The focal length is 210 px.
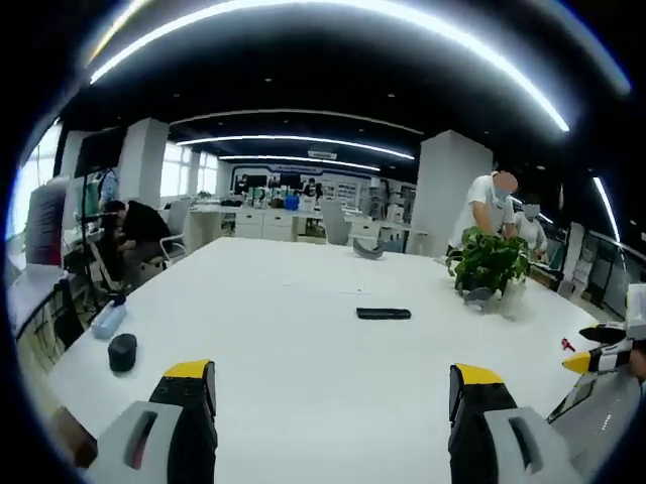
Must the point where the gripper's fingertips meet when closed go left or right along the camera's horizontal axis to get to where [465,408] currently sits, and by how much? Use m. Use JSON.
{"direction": "right", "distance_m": 0.055}

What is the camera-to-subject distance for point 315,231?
4.120 meters

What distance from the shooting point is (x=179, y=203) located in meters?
1.650

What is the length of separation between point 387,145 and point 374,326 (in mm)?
4490

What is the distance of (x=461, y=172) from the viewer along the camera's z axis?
239.5 cm

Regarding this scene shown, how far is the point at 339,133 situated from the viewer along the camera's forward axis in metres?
3.817

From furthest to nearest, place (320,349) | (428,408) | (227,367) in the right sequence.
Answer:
(320,349) → (227,367) → (428,408)

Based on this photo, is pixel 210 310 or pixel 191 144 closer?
pixel 210 310

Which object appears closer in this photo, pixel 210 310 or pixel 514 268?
pixel 210 310

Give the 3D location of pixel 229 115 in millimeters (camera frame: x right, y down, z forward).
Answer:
(-1972, -2708, 2959)

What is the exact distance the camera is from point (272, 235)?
2.622 meters

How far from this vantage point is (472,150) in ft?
7.581

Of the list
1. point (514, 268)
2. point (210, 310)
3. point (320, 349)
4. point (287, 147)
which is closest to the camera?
point (320, 349)

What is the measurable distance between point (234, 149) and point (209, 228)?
2.871 m

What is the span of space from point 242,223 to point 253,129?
2525 mm

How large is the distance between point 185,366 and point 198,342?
12.71 inches

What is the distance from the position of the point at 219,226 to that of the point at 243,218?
109.5 cm

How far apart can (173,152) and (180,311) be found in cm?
490.7

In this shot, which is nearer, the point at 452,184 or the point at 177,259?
the point at 177,259

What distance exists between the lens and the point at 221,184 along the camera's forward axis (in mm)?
4837

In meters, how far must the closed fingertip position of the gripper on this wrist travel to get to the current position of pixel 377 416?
0.223

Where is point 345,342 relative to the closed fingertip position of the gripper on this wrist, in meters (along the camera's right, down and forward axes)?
(0.025, 0.120, 0.295)

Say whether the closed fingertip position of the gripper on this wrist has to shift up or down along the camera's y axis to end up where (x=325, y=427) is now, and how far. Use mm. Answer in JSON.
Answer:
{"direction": "down", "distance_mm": 173}

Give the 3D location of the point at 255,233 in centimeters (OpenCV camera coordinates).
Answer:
(-101.3, -33.8, 259.7)

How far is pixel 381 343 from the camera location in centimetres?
42.6

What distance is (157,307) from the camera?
386 millimetres

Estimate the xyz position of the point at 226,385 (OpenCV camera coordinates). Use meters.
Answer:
(-0.165, 0.193, 0.254)
